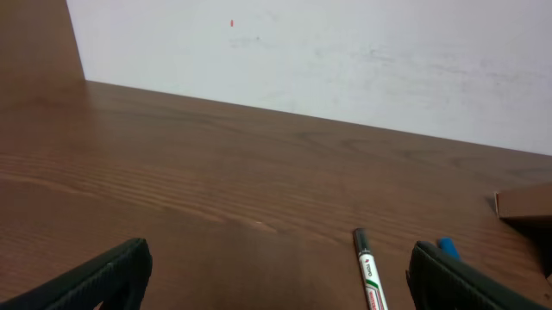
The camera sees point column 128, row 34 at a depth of 622 millimeters.
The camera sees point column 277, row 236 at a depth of 321 millimeters.
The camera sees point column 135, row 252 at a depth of 87 millimeters.
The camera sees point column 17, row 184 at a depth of 352 millimeters.
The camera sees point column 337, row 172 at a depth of 449 millimeters.
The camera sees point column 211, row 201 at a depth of 361 millimeters.
